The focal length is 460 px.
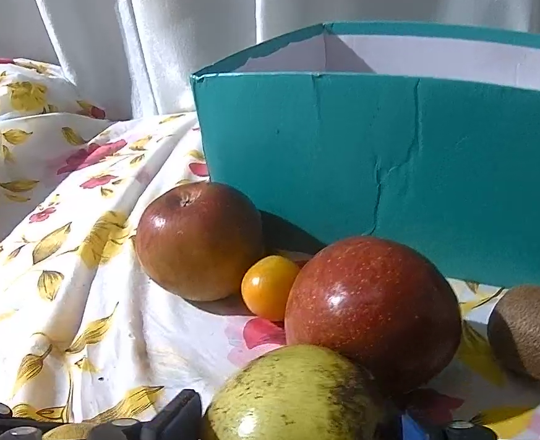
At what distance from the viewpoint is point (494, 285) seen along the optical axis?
218 millimetres

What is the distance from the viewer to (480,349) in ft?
0.611

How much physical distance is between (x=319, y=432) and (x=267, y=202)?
0.171 metres

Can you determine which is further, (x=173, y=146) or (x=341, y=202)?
(x=173, y=146)

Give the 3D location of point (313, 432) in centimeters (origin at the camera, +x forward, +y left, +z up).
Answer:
(9.9, -1.0, -4.9)

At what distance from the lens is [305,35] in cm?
36.7

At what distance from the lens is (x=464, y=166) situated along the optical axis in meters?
0.194

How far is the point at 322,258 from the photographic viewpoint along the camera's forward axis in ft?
0.555

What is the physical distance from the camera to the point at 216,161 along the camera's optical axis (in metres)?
0.262

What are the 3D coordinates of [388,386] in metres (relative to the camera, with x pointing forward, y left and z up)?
(0.147, -0.041, -0.056)

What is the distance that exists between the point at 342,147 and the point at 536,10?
1.221 feet

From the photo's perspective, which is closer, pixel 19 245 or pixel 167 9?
pixel 19 245

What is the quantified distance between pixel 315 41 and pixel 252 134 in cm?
18.7

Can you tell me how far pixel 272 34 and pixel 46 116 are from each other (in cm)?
27.7

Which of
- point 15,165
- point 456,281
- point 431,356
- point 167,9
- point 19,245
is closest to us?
point 431,356

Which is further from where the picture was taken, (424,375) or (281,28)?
(281,28)

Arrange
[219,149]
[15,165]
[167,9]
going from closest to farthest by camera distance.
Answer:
[219,149]
[15,165]
[167,9]

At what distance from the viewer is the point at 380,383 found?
146mm

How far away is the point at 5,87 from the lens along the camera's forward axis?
0.493 meters

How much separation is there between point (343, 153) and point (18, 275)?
9.67 inches

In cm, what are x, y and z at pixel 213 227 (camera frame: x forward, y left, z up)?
(21.9, 2.7, -0.3)

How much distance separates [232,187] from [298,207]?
3.8 cm

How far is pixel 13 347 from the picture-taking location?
0.761 feet
